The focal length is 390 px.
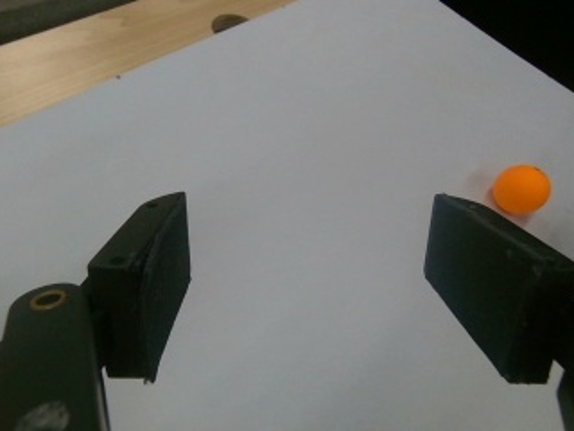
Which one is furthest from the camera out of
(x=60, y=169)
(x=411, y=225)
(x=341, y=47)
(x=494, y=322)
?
(x=341, y=47)

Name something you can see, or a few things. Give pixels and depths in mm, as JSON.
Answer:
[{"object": "ball", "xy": [521, 189], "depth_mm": 312}]

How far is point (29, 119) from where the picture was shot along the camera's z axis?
0.892 ft

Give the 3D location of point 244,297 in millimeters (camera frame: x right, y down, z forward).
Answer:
(-27, 52, 246)

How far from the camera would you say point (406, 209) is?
31.2cm

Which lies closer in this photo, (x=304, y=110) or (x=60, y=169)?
(x=60, y=169)

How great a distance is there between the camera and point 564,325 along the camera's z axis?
0.248ft

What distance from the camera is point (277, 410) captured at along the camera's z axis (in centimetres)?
21.9

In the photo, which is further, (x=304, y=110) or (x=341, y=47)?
(x=341, y=47)

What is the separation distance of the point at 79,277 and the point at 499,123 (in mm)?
396

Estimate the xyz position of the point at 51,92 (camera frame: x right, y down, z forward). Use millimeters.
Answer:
(-196, -102, 312)

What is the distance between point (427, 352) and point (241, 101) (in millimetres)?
238

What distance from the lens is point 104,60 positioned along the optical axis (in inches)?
13.53

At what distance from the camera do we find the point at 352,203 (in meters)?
0.30

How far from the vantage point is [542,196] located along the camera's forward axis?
0.31 metres

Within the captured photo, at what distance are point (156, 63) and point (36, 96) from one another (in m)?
0.10

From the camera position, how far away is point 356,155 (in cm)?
32.9

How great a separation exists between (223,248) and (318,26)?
27.4 centimetres
